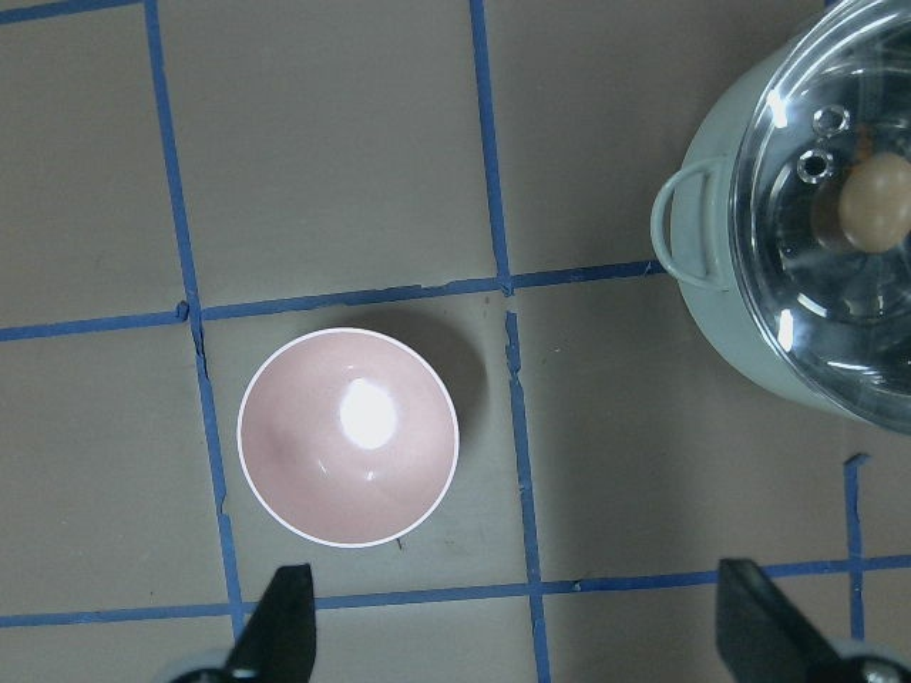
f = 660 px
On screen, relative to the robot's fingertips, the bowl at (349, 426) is higher.
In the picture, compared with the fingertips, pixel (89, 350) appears higher.
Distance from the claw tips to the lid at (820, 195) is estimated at 36.4 cm.
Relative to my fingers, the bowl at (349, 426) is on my left.
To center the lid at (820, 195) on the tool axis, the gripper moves 21.5 cm right and 12.3 cm up.
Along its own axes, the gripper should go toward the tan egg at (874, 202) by 23.3 cm right and 11.6 cm up.
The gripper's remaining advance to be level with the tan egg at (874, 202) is 24.0 cm.
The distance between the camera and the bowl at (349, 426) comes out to 50.1 cm.
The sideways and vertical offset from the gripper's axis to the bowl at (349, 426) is 9.6 cm left and 4.1 cm down.
